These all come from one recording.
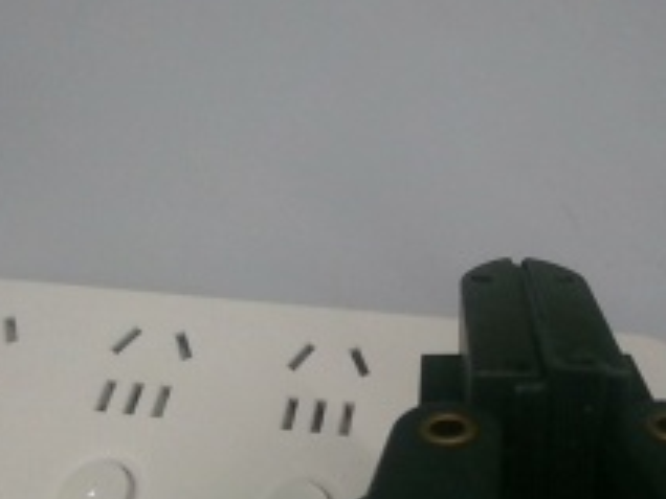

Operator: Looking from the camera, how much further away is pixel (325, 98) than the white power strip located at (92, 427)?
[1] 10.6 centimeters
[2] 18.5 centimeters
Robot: [1]
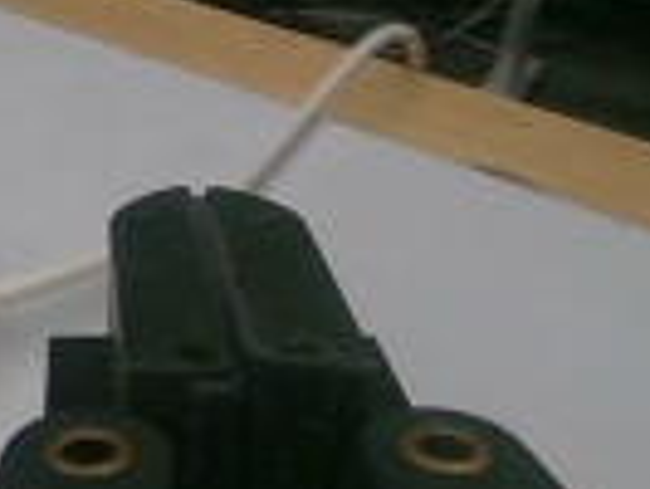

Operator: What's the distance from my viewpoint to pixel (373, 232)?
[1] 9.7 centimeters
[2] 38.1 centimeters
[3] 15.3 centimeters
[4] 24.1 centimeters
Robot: [2]
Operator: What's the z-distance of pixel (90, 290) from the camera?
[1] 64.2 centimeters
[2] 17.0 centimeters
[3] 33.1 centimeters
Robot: [3]
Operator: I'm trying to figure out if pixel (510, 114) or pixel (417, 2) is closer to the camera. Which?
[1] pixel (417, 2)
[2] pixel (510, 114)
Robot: [2]
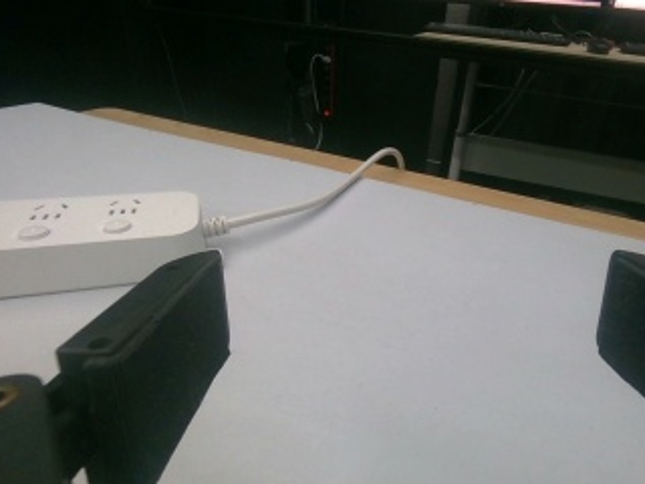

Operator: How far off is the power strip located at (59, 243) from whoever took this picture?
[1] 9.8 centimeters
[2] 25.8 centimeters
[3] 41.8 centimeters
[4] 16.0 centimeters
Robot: [2]
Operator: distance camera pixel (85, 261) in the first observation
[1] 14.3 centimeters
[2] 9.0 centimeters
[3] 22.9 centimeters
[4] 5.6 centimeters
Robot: [3]
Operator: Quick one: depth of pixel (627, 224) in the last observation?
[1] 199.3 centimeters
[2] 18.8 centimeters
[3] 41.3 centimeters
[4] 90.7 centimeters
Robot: [3]
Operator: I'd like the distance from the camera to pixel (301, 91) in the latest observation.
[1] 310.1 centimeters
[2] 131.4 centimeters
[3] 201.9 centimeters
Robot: [3]
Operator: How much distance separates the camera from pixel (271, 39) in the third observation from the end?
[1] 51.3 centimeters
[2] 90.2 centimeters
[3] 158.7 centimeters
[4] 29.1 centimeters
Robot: [4]
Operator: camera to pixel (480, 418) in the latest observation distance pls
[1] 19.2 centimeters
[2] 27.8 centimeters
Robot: [1]
